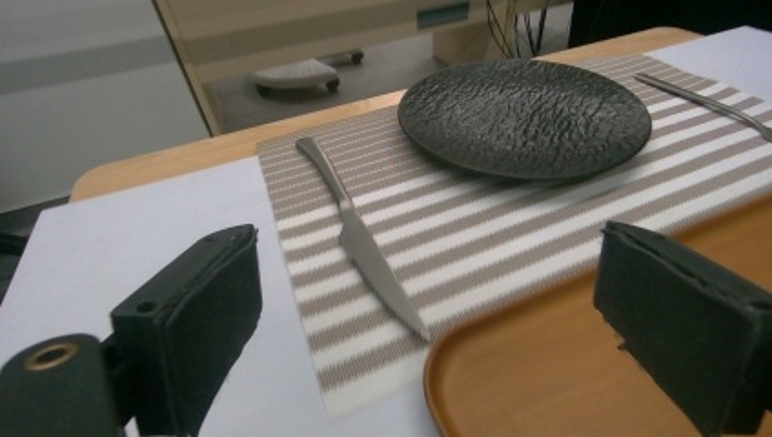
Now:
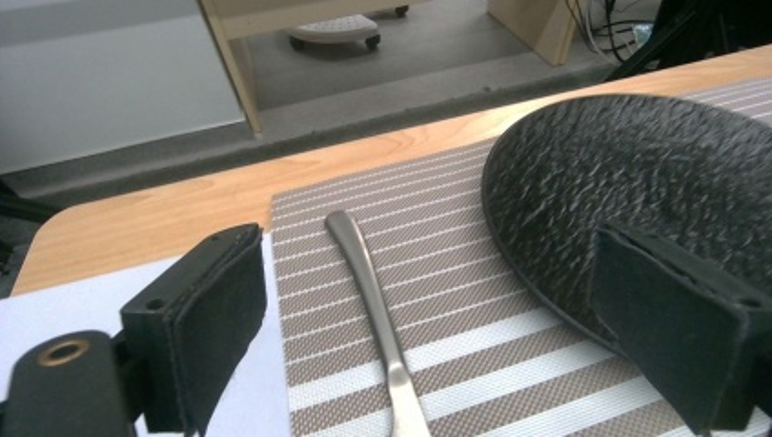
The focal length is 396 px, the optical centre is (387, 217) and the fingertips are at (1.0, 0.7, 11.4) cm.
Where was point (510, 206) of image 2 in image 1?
[419, 119]
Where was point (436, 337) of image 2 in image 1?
[371, 190]
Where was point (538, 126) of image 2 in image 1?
[438, 80]
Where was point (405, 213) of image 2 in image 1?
[350, 137]
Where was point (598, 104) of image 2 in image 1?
[479, 65]
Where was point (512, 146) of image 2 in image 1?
[420, 90]
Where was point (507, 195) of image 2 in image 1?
[416, 114]
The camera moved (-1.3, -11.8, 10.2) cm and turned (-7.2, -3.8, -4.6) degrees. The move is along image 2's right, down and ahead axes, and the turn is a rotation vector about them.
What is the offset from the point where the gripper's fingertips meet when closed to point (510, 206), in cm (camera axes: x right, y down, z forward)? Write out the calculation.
Match in image 1: (419, 119)
Lens distortion: small
With the camera's turn undone = (419, 119) rotated by (7.2, 3.8, 4.6) degrees = (458, 67)
Shift in y = 67 - 206 = -139 px
Pixels from centre = 67 - 217 = -150 px
Depth = (focal length * move down - pixels from centre * move ahead) / shift = (396 * (-11.8) - (-150) * 10.2) / (-139) = (-4672.8 - (-1530)) / (-139) = -3142.8 / (-139) = 22.6 cm
Right of the camera = (x - centre x) * depth / focal length = (510 - 387) * 22.6 / 396 = 7.0 cm
Down from the camera = (y - centre y) * depth / focal length = (206 - 217) * 22.6 / 396 = -0.6 cm
Offset = (right, down, depth) - fingertips = (7.0, -0.6, 22.6) - (1.0, 0.7, 11.4) = (6.0, -1.3, 11.2) cm
Between the fingers? no
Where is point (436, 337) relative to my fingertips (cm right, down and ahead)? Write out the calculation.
Match in image 1: (371, 190)
Lens distortion: small
With the camera's turn undone = (371, 190) rotated by (7.2, 3.8, 4.6) degrees = (402, 139)
Shift in y = 139 - 337 = -198 px
Pixels from centre = 139 - 217 = -78 px
Depth = (focal length * move down - pixels from centre * move ahead) / shift = (396 * (-11.8) - (-78) * 10.2) / (-198) = (-4672.8 - (-795.6)) / (-198) = -3877.2 / (-198) = 19.6 cm
Right of the camera = (x - centre x) * depth / focal length = (436 - 387) * 19.6 / 396 = 2.4 cm
Down from the camera = (y - centre y) * depth / focal length = (337 - 217) * 19.6 / 396 = 5.9 cm
Offset = (right, down, depth) - fingertips = (2.4, 5.9, 19.6) - (1.0, 0.7, 11.4) = (1.4, 5.2, 8.2) cm
Between the fingers? no
